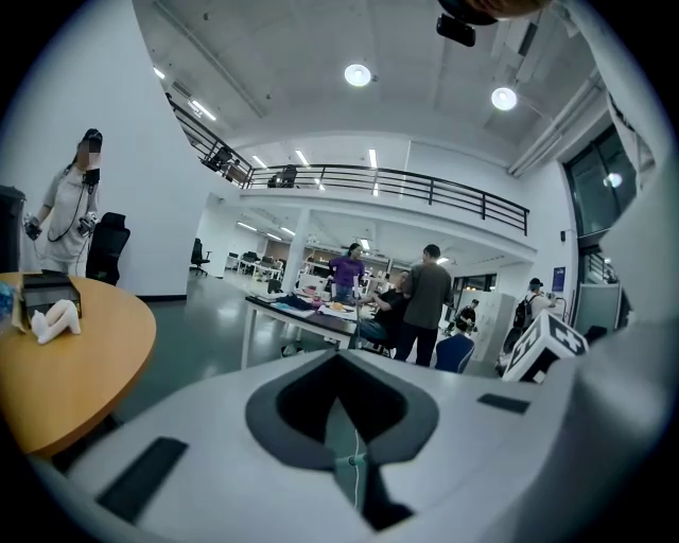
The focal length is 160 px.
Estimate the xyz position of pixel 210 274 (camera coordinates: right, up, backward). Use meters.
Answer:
(-4.397, -0.087, -4.586)

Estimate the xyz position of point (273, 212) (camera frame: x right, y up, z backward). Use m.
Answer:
(-2.140, 1.898, -4.752)

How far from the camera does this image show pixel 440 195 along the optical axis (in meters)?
3.00

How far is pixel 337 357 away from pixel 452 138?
4.61m

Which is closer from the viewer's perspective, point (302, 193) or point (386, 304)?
point (386, 304)

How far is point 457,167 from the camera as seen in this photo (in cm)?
296.0

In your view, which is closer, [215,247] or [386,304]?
[386,304]

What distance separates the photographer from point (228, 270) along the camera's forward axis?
19.127 ft

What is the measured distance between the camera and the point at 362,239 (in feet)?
16.64

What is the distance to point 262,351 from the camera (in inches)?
64.64

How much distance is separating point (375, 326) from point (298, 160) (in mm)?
5608

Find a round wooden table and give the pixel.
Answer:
(74, 372)

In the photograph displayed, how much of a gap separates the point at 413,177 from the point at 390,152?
1.25 m

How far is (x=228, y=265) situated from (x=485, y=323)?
8733mm

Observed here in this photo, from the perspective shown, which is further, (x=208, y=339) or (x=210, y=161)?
(x=210, y=161)

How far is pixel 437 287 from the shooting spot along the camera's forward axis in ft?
4.71

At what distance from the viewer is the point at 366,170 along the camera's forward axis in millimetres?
3497

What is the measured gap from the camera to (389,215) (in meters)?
3.14
